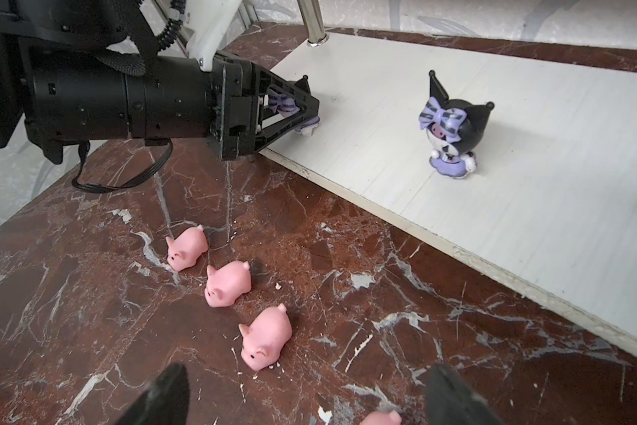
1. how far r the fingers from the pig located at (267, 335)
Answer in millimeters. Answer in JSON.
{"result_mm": 177}
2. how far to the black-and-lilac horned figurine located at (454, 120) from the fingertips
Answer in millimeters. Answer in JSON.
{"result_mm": 172}
